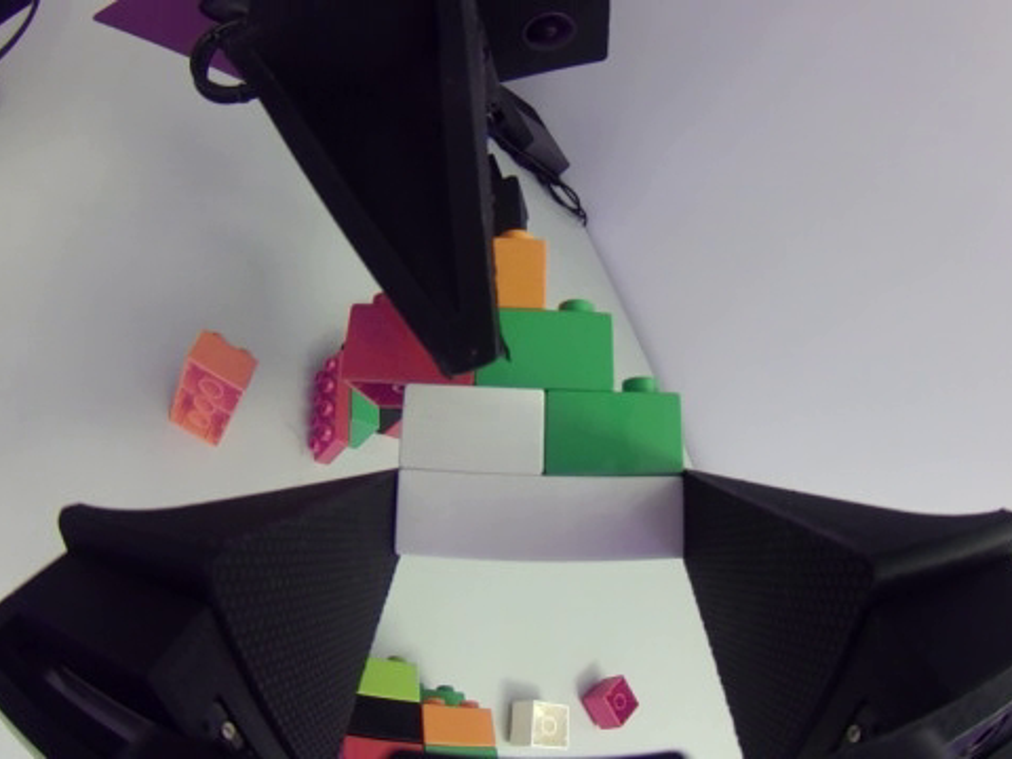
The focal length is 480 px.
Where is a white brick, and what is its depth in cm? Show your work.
Pixel: (534, 469)
Opposite edges: (402, 426), (541, 433)
Apparent span = √((541 - 402)² + (433 - 426)²) = 139 px
Physical span ≈ 3.4 cm
Distance = focal length × physical span / apparent span = 480 × 3.4 / 139 = 11.7 cm
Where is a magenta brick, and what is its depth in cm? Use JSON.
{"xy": [327, 414], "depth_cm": 25.2}
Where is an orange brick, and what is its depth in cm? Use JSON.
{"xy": [517, 268], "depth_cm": 12.2}
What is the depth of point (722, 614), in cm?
8.0
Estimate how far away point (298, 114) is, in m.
0.069
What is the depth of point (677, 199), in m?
0.809
